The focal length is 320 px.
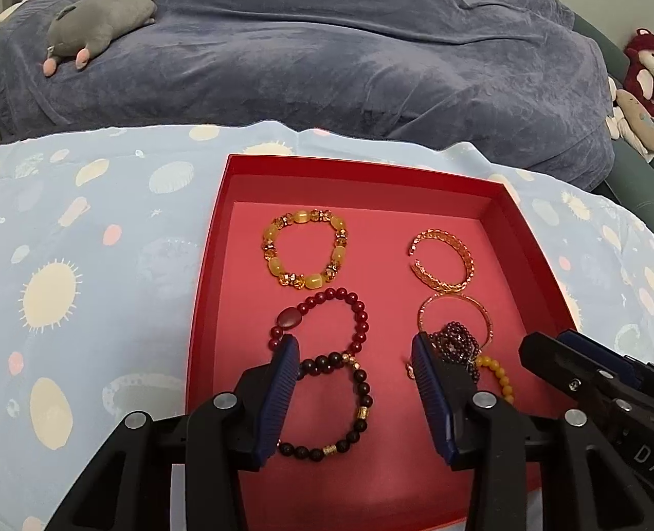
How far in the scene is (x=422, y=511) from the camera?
0.136m

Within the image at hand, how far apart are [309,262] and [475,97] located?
76.5 cm

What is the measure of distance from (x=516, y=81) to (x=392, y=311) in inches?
39.81

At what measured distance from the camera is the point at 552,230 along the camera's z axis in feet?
1.019

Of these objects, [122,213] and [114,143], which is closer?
[122,213]

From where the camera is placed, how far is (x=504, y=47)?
81.3 cm

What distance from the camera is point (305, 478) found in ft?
0.472

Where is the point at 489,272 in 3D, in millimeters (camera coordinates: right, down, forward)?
(140, 7, 249)

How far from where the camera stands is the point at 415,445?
16.2 cm

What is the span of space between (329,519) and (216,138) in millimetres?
342

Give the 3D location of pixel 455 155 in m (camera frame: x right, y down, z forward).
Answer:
(0.154, -0.133, 0.344)

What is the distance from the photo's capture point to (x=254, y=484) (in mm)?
138

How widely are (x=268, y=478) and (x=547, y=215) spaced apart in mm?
405

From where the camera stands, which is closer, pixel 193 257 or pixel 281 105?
pixel 193 257

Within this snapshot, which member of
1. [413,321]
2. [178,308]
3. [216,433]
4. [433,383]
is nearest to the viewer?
[216,433]

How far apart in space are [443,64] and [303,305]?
3.038 feet

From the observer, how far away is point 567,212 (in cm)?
34.2

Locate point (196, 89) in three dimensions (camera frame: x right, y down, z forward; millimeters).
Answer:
(-316, -407, 616)

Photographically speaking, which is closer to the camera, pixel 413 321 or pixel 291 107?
pixel 413 321

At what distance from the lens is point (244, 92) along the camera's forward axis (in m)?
0.636

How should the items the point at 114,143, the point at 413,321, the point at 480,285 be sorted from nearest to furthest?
the point at 413,321 → the point at 480,285 → the point at 114,143

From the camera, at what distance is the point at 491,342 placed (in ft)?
0.689

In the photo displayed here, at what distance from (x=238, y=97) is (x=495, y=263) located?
0.656 metres
